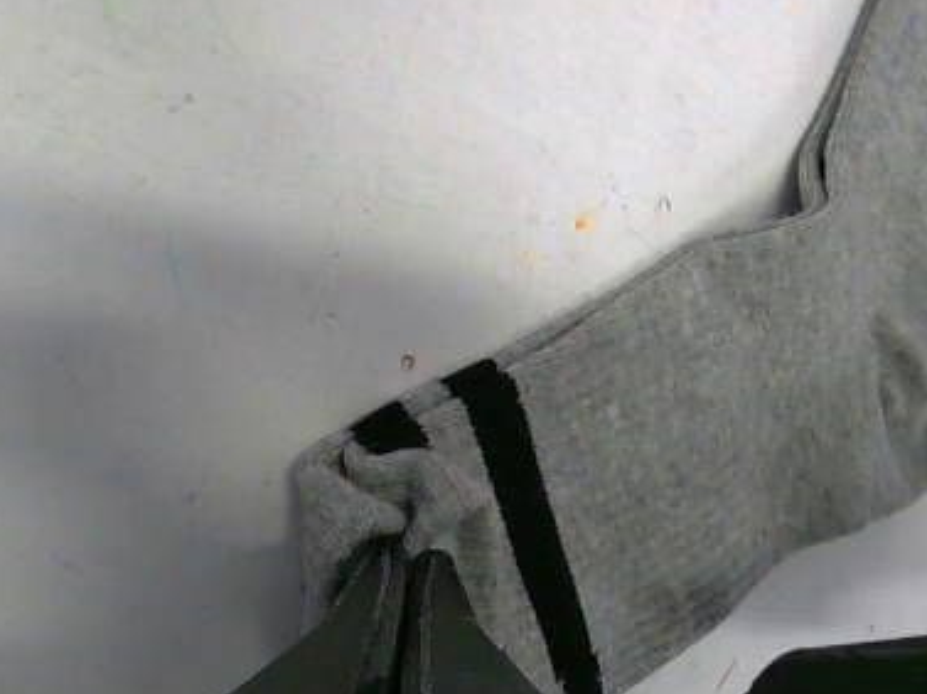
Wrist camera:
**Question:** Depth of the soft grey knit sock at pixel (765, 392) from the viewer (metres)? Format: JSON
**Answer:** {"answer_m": 0.205}

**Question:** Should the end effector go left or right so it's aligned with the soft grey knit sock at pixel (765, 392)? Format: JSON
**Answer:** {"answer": "right"}

